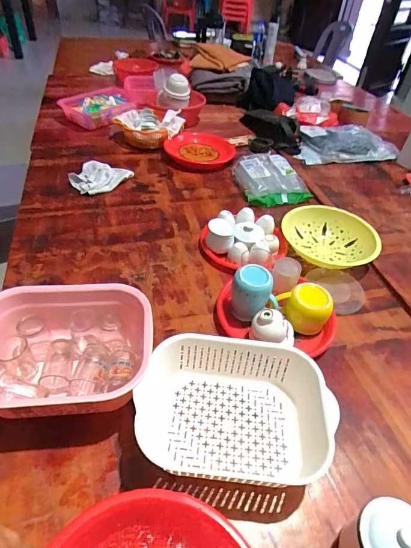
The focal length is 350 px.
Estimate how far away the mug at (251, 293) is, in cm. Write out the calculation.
Opposite edges: (249, 264), (249, 322)
True size: about 12.5 cm
Apparent size = 322 - 264 = 58 px
Distance = focal length * true size / apparent size = 350 * 12.5 / 58 = 75.4 cm
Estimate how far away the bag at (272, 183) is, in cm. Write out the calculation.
Opposite edges: (233, 165), (312, 197)
True size: about 28.0 cm
Apparent size = sqrt((312 - 233)^2 + (197 - 165)^2) = 85 px
Distance = focal length * true size / apparent size = 350 * 28.0 / 85 = 115.3 cm
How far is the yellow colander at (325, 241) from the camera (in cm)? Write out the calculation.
Opposite edges: (280, 228), (381, 244)
True size: about 28.2 cm
Apparent size = sqrt((381 - 280)^2 + (244 - 228)^2) = 102 px
Distance = focal length * true size / apparent size = 350 * 28.2 / 102 = 96.8 cm
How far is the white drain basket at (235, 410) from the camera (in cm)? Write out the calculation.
Opposite edges: (134, 409), (338, 409)
True size: about 33.5 cm
Apparent size = 338 - 134 = 204 px
Distance = focal length * true size / apparent size = 350 * 33.5 / 204 = 57.5 cm
